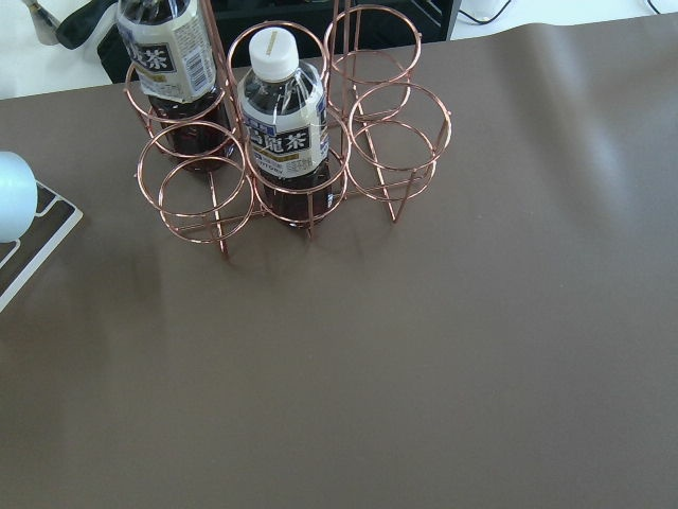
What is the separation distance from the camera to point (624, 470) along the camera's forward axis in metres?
0.44

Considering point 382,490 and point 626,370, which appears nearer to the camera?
point 382,490

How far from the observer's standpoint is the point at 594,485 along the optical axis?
43.9 cm

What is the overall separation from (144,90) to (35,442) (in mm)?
322

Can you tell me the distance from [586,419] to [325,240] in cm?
29.9

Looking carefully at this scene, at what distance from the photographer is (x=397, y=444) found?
1.455 ft

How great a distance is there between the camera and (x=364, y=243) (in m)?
0.50

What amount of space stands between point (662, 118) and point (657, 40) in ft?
0.37

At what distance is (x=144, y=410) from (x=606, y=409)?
426 mm

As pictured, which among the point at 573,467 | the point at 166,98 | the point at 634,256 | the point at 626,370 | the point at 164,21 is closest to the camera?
the point at 164,21

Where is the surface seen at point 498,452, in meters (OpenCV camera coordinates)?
(0.143, 0.176, 0.445)

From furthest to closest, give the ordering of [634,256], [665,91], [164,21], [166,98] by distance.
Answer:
1. [665,91]
2. [634,256]
3. [166,98]
4. [164,21]

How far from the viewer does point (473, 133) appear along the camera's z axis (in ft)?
1.81

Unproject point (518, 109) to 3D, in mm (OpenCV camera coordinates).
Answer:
(204, -168, 562)

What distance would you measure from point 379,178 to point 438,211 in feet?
0.23

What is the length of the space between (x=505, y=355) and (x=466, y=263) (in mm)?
97

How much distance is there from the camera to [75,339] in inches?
18.18

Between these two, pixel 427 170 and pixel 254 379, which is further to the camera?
pixel 427 170

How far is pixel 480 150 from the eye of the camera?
544 millimetres

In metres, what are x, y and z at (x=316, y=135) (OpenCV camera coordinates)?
(-0.017, -0.091, 0.366)

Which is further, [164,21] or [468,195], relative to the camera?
[468,195]

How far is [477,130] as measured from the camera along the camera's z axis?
551 millimetres

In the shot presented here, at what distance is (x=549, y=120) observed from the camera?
0.56m
